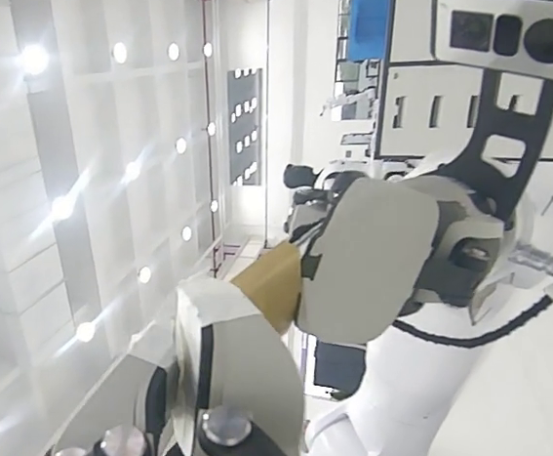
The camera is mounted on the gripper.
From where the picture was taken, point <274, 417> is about 10 cm away.
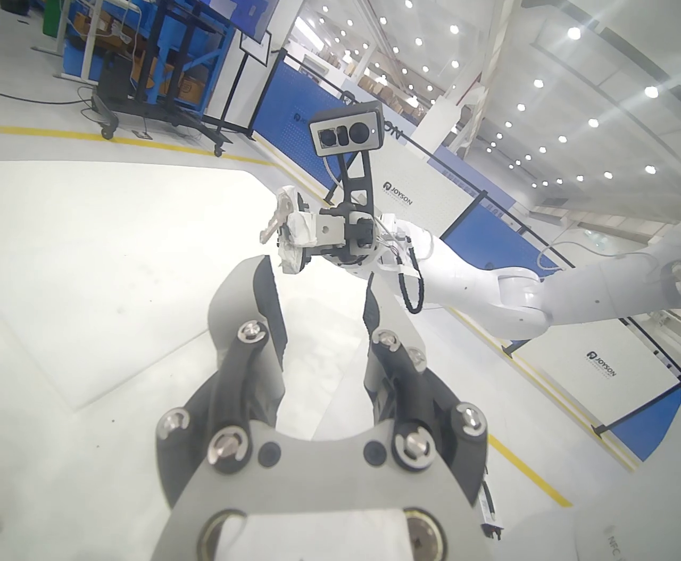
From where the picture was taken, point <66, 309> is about 26 cm away.
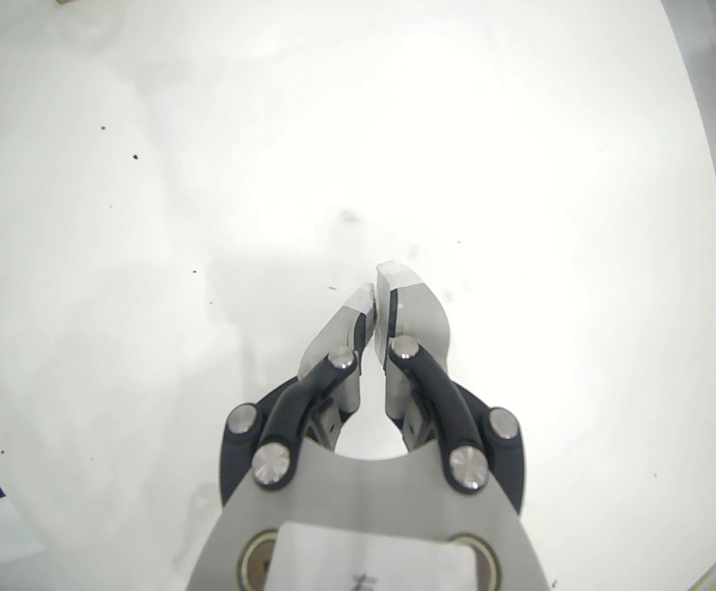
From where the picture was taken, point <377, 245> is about 15 cm away.
